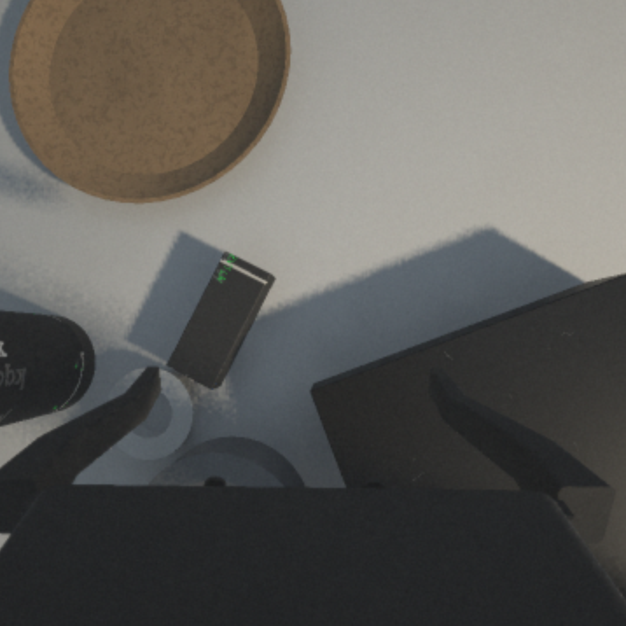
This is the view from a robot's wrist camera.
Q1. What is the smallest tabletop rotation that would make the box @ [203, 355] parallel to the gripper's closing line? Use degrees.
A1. 63 deg.

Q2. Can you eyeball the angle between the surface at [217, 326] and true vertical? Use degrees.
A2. 90 deg.

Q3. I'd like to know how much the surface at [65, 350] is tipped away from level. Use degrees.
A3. 90 deg.

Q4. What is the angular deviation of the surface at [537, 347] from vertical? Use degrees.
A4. 90 deg.

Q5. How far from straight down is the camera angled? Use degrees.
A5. 4 deg.

